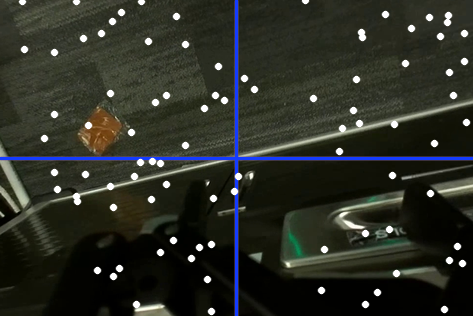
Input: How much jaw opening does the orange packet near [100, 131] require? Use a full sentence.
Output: For the orange packet near [100, 131], the width is 10.4cm.
